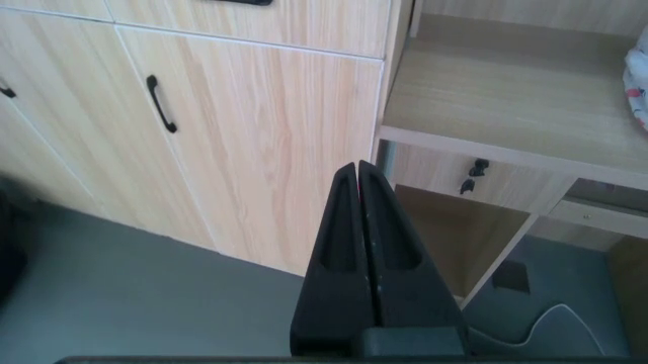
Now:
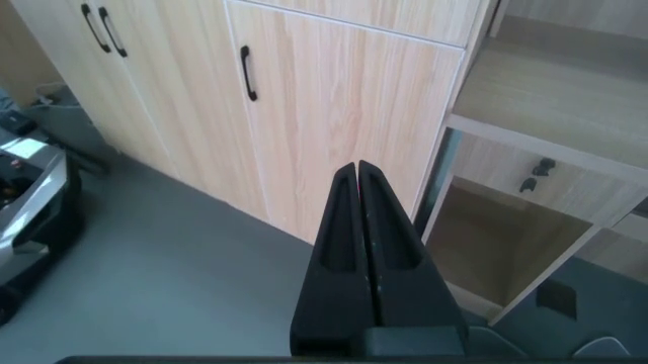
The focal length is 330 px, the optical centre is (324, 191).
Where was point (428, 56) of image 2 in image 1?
[348, 70]
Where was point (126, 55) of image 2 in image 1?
[14, 95]
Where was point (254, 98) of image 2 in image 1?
[173, 130]
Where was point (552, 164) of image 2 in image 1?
[486, 164]
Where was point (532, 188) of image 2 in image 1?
[471, 189]
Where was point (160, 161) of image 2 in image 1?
[85, 203]
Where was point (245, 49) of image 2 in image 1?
[152, 78]
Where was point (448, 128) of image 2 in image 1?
[381, 140]
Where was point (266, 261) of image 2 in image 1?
[222, 293]
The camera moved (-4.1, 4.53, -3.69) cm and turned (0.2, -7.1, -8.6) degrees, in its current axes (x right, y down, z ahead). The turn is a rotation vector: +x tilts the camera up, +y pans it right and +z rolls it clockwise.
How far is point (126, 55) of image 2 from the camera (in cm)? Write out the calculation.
Match in image 1: (14, 95)
Lens distortion: small
Corrected for the turn = (14, 95) rotated by (-0.2, 7.1, 8.6) degrees = (99, 67)
Disparity in x = 99 - 126 = -27 px
Pixels from centre = 99 - 324 = -225 px
Depth = (focal length * move right - pixels from centre * move ahead) / disparity = (330 * (-4.1) - (-225) * (-3.69)) / (-27) = (-1353 - 830.25) / (-27) = -2183.25 / (-27) = 80.9 cm
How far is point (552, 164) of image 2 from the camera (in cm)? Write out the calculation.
Match in image 1: (486, 164)
Lens distortion: small
Corrected for the turn = (486, 164) rotated by (-0.2, 7.1, 8.6) degrees = (543, 193)
Disparity in y = 193 - 164 = 29 px
Pixels from centre = 193 - 191 = 2 px
Depth = (focal length * move down - pixels from centre * move ahead) / disparity = (330 * 4.53 - 2 * (-3.69)) / 29 = (1494.9 - (-7.38)) / 29 = 1502.28 / 29 = 51.8 cm
